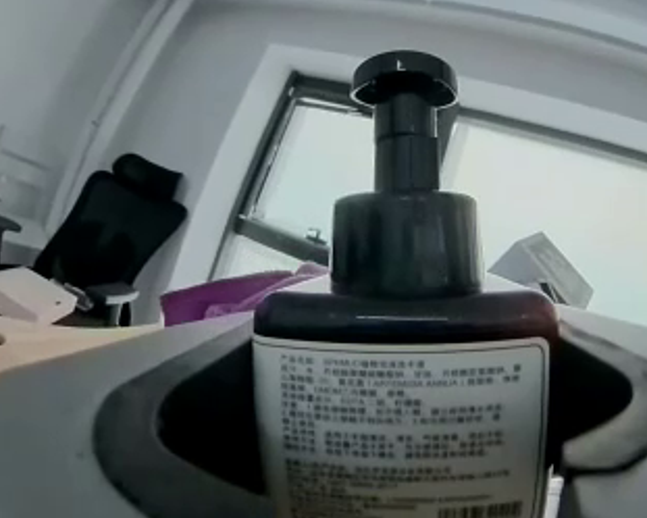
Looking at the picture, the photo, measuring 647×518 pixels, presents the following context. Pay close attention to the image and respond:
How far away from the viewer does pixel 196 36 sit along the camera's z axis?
1.534m

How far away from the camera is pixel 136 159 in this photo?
142.7 centimetres

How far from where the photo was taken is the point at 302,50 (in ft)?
4.294

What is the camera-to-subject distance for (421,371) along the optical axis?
0.257 feet

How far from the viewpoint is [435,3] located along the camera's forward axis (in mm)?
939

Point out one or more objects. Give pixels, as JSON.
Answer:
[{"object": "dark soap dispenser", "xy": [406, 308]}]

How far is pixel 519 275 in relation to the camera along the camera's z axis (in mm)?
194

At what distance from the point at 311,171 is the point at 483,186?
879mm

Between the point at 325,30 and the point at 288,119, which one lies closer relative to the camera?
the point at 325,30

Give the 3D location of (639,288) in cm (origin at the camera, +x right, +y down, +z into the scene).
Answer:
(143.3, 25.8, 108.0)

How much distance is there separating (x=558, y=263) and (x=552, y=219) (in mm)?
1342

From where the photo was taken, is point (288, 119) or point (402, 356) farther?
point (288, 119)

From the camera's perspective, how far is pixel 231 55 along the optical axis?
143.1 centimetres

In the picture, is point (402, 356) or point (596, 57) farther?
point (596, 57)

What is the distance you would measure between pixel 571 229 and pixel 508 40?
925 millimetres

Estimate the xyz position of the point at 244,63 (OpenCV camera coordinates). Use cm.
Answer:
(-44.4, -94.8, 140.1)

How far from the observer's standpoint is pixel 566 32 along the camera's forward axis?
2.510 feet

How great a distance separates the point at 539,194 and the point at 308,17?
145.0cm
